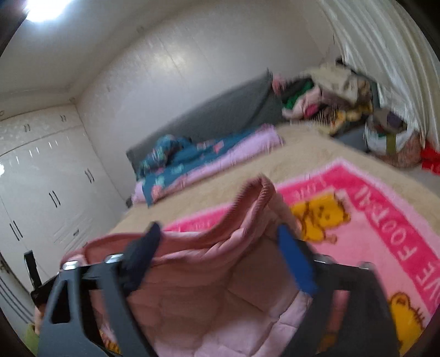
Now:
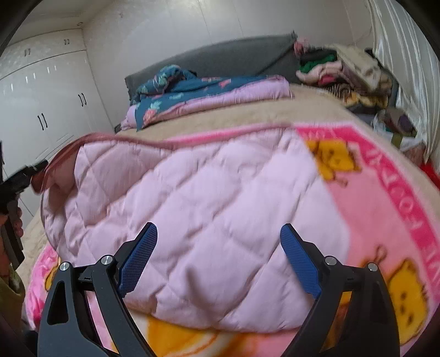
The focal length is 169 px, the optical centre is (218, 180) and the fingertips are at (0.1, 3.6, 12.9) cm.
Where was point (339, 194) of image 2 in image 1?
[330, 251]
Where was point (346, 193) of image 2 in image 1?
[336, 248]
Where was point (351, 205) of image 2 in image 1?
[340, 258]
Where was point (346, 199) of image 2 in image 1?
[336, 254]
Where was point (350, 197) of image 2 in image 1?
[340, 251]
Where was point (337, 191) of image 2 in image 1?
[328, 249]
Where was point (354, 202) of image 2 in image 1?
[343, 254]
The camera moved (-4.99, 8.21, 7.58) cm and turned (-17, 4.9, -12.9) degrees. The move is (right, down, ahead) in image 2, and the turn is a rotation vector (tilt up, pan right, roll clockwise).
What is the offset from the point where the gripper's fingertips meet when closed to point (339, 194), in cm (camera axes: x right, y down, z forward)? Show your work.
Match in image 1: (330, 251)
Lens distortion: too large to triangulate
Depth: about 25.5 cm
Right of the camera: about 22.5 cm
Down from the camera: about 2.6 cm
Offset = (right, down, depth) - fingertips = (22.5, 2.6, 25.5) - (0.1, 3.6, 12.9) = (22.4, -1.0, 12.6) cm
Is that point where the fingertips would close? no
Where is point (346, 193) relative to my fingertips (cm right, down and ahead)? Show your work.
Match in image 1: (336, 248)
Lens distortion: too large to triangulate
Depth: about 24.9 cm
Right of the camera: about 23.9 cm
Down from the camera: about 2.5 cm
Offset = (right, down, depth) - fingertips = (23.9, 2.5, 24.9) - (0.1, 3.6, 12.9) = (23.8, -1.1, 12.0) cm
Is that point where the fingertips would close? no
